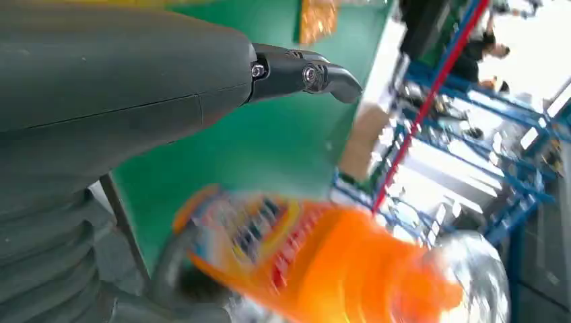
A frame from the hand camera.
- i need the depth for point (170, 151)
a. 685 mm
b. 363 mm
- b.
